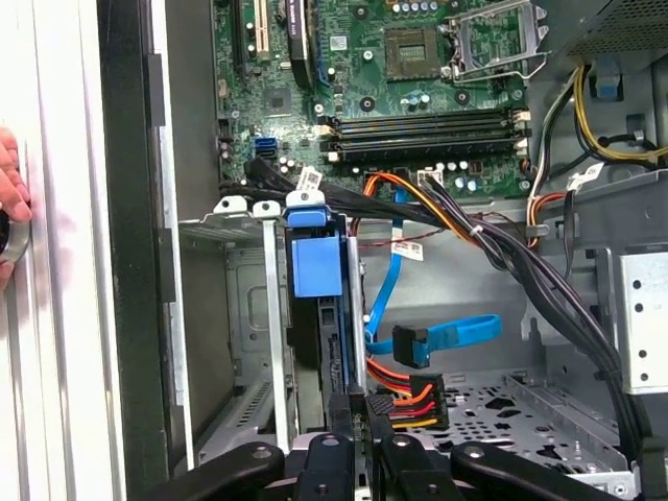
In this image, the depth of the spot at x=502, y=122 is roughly 0.319 m.
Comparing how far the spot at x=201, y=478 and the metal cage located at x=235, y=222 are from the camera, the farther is the metal cage located at x=235, y=222.
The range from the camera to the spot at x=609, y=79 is 0.333 m.
